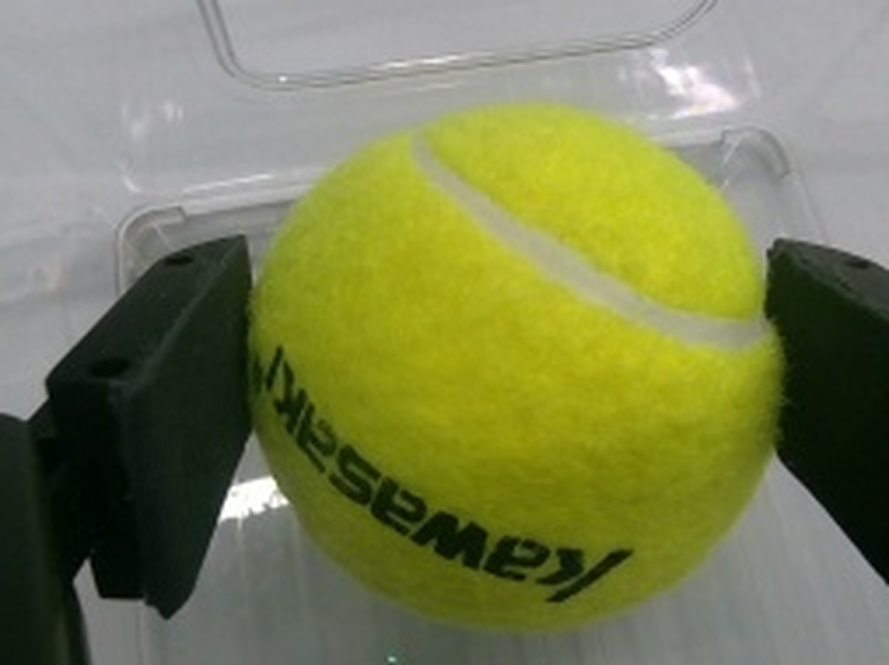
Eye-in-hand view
The estimated width of the yellow tennis ball @ (512, 365) is 3 inches.
The z-distance from the camera to the yellow tennis ball @ (512, 365) is 3 inches.
